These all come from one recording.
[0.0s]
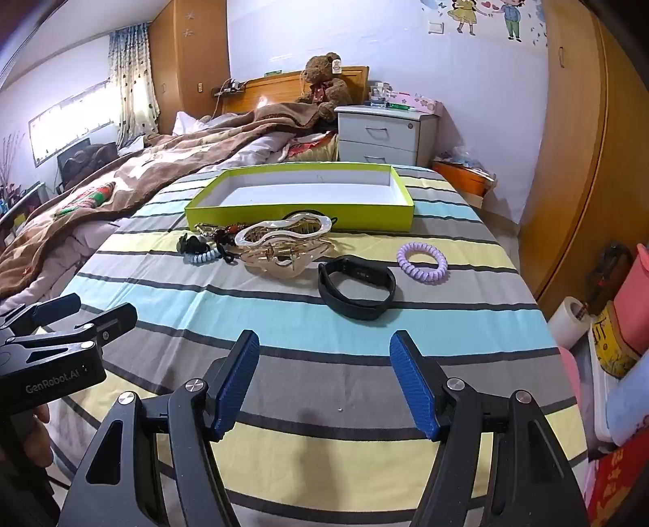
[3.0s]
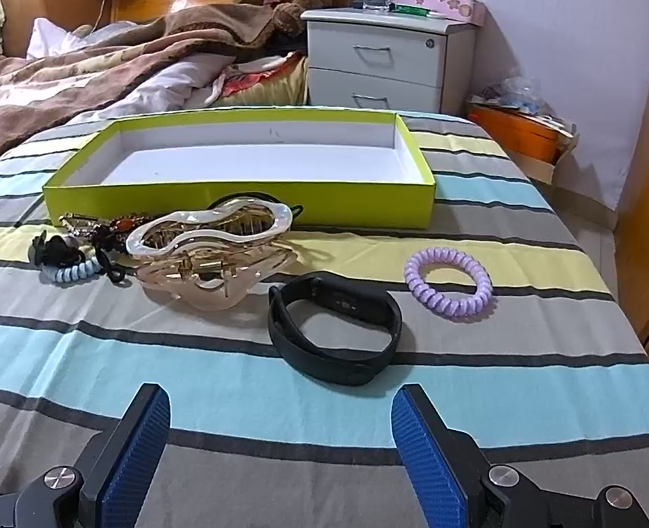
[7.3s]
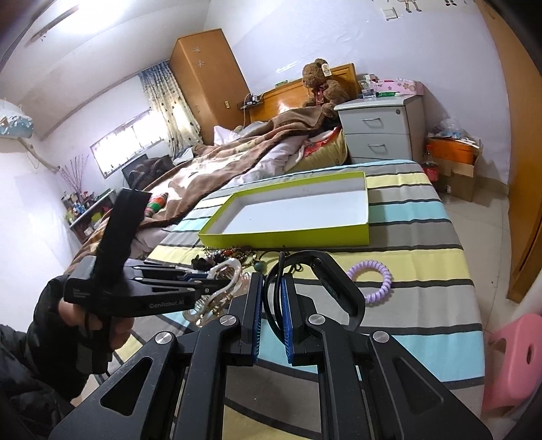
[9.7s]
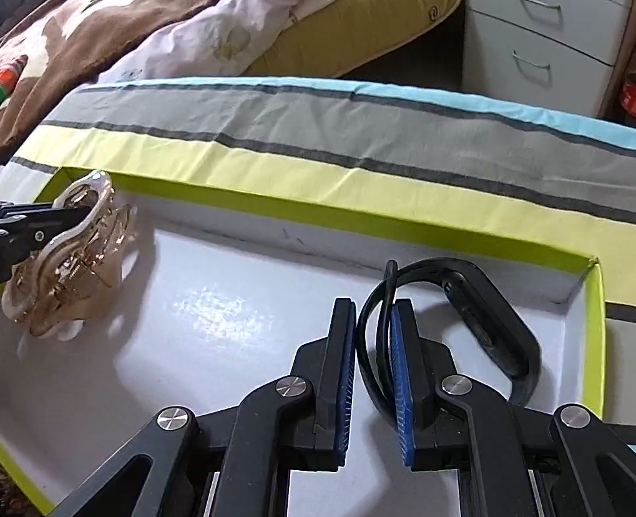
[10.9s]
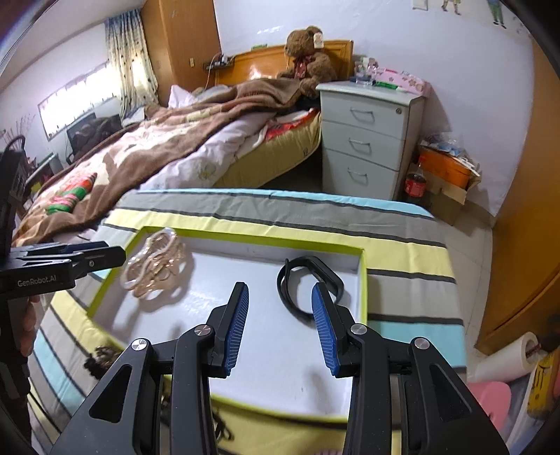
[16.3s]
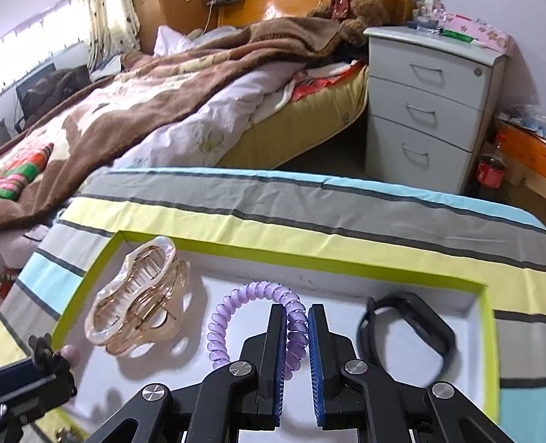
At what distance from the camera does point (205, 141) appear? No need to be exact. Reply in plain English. Somewhere near 56 cm.
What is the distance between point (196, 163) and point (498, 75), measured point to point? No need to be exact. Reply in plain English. Close to 91 cm.
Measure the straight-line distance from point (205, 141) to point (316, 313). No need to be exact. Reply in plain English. Close to 52 cm.
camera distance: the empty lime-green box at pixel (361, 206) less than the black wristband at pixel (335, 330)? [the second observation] nope
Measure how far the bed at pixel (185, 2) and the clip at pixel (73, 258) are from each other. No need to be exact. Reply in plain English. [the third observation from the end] I get 64 cm.
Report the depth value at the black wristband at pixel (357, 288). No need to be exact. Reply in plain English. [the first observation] Around 21 cm.
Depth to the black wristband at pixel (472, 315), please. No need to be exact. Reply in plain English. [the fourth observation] Depth: 12 cm.
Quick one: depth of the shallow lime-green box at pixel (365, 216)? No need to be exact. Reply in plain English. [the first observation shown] Somewhere near 26 cm.
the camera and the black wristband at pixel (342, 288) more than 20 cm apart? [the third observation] nope
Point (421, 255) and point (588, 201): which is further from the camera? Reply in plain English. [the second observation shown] I'd go with point (588, 201).
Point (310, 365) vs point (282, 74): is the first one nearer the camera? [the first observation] yep
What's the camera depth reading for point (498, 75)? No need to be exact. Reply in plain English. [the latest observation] Depth: 57 cm.
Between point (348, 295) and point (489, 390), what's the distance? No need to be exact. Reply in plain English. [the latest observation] About 11 cm, straight-line.
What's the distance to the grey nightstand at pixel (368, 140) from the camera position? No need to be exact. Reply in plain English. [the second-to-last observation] It's roughly 76 cm from the lens.
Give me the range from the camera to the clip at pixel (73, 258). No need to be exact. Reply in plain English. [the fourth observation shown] Roughly 15 cm.
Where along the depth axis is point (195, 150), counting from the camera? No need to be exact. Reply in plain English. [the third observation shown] Roughly 245 cm from the viewpoint.
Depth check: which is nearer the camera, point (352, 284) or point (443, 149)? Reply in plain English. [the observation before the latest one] The nearer one is point (352, 284).
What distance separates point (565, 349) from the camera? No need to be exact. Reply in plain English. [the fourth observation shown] It's 12 cm away.
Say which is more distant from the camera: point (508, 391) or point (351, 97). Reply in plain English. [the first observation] Point (351, 97) is farther.
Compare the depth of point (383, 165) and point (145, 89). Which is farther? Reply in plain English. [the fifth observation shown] The more distant is point (145, 89).
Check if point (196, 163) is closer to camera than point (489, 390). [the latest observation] nope
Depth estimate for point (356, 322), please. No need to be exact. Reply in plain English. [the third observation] The camera is 10 cm from point (356, 322).
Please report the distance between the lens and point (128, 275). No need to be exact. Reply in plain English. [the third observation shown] The depth is 15 cm.
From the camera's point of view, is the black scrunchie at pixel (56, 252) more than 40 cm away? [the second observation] nope
